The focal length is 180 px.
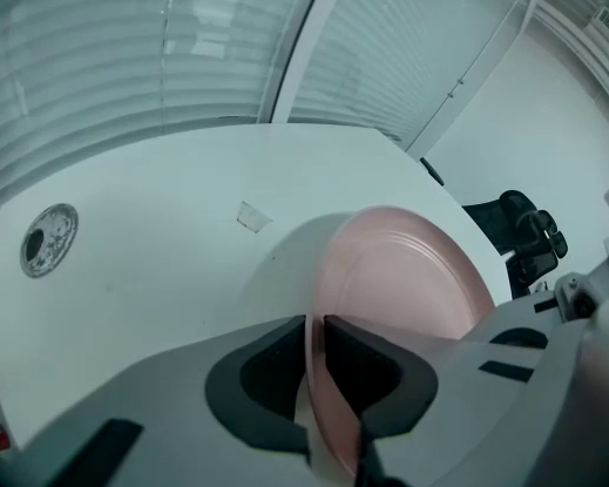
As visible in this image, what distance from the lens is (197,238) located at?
11.8 cm

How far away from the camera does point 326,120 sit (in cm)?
34.0

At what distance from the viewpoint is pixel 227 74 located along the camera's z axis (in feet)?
0.52

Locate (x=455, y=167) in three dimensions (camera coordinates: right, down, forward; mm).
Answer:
(1589, -780, 1398)

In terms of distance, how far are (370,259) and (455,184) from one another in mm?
2158

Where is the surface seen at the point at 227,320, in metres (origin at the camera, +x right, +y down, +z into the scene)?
(-0.047, 0.048, 0.100)

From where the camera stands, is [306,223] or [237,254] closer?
[237,254]

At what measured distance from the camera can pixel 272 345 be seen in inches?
2.86

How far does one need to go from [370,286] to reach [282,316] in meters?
0.08

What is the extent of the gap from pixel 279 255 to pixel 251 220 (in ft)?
0.12

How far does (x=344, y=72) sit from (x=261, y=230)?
0.34 metres

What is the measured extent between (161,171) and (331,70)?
31.4 cm

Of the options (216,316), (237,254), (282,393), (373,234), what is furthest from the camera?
(373,234)

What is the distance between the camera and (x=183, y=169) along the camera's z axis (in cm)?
14.2

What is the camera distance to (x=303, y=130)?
0.869 feet

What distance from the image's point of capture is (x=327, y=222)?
0.17 metres

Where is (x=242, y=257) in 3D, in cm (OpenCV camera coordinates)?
(-4.5, 1.0, 12.4)

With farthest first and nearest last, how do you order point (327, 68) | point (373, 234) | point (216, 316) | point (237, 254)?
point (327, 68) > point (373, 234) > point (237, 254) > point (216, 316)

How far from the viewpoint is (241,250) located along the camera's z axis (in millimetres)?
127

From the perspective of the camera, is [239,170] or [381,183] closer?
[239,170]

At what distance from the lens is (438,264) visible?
0.17 m

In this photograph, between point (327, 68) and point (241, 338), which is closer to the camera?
point (241, 338)

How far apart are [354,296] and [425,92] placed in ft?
2.70
